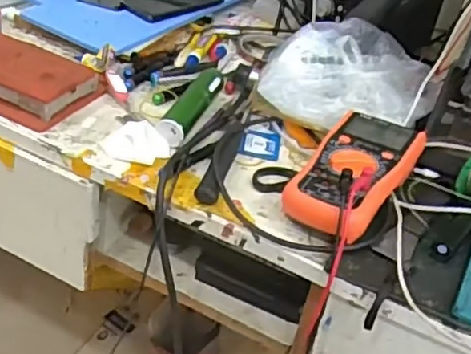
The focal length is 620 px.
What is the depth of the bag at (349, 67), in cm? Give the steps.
Opposite edges: (258, 80), (430, 68)
Real size ≈ 21.0 cm
Size in the image = √((430 − 258)² + (80 − 68)²) = 172 px
Depth = focal length × real size ÷ size in the image = 620 × 21.0 ÷ 172 = 75.7 cm
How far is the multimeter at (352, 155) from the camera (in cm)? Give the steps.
Opposite edges: (392, 123), (311, 228)
Real size ≈ 13.3 cm
Size in the image = √((392 − 311)² + (228 − 123)²) = 133 px
Depth = focal length × real size ÷ size in the image = 620 × 13.3 ÷ 133 = 62.0 cm
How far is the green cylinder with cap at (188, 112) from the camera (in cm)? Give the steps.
Opposite edges: (221, 72), (164, 138)
Real size ≈ 10.3 cm
Size in the image = √((221 − 164)² + (138 − 72)²) = 87 px
Depth = focal length × real size ÷ size in the image = 620 × 10.3 ÷ 87 = 73.4 cm
